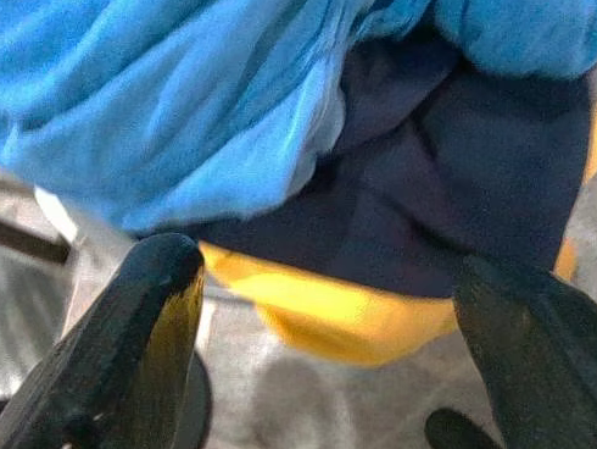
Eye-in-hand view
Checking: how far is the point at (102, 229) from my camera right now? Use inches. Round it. 10 in
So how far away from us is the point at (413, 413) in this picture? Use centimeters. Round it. 72 cm
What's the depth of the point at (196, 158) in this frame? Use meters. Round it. 0.18 m
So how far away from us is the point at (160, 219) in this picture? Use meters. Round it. 0.20 m
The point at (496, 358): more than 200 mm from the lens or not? nope
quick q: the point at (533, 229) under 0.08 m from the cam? nope
